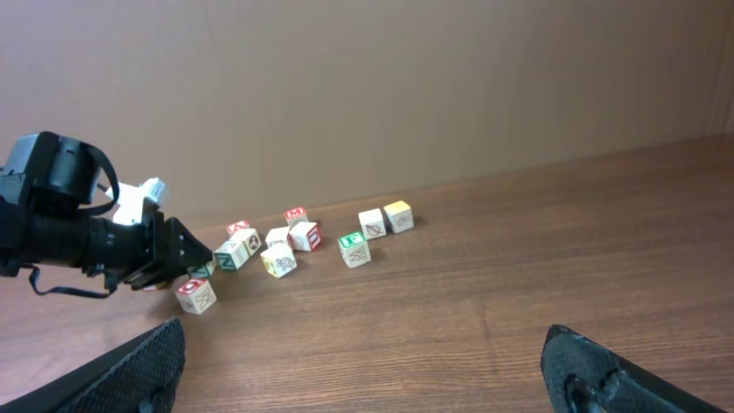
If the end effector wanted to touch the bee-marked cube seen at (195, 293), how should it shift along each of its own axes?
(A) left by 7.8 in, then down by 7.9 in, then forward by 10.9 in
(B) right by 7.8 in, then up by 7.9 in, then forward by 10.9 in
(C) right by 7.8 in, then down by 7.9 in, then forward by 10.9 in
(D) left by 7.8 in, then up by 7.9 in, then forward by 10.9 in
A
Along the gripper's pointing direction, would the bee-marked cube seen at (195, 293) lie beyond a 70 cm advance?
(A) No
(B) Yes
A
